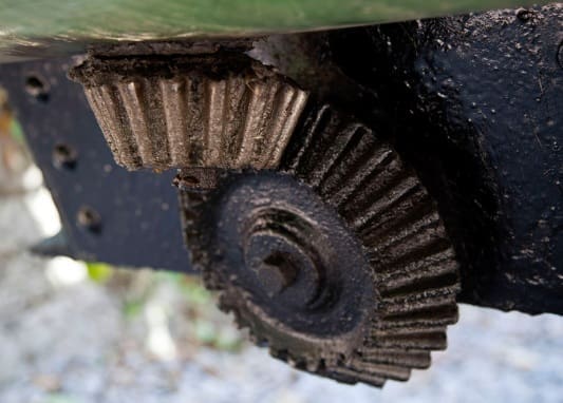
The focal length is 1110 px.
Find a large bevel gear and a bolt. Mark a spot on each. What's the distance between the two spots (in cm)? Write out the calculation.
Large bevel gear: pixel (330, 254), depth ~ 53.4 cm
Bolt: pixel (276, 273), depth ~ 53.3 cm
Gap in the image plane ~ 2.7 cm
Depth gap = 53.4 - 53.3 = 0.1 cm
Distance = sqrt(gap in the image plane**2 + depth gap**2) = sqrt(2.7**2 + 0.1**2) = 2.7 cm
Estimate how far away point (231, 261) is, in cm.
59.7
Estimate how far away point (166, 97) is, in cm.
45.8
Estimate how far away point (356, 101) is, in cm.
53.2
